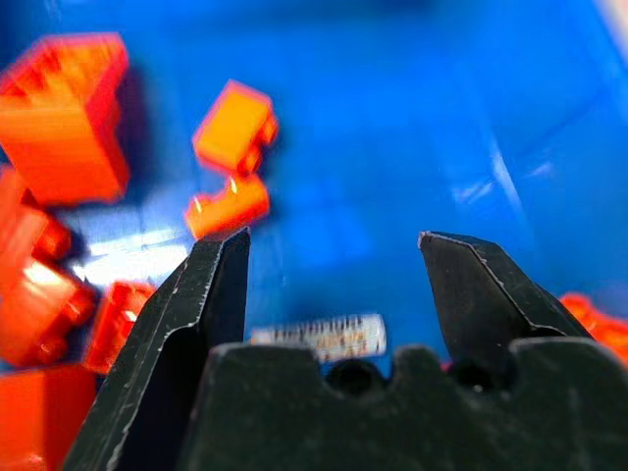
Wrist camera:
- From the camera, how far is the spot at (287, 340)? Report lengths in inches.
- 5.3 inches
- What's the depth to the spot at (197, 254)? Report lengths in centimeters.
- 8.0 centimeters
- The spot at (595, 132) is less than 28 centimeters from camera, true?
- yes
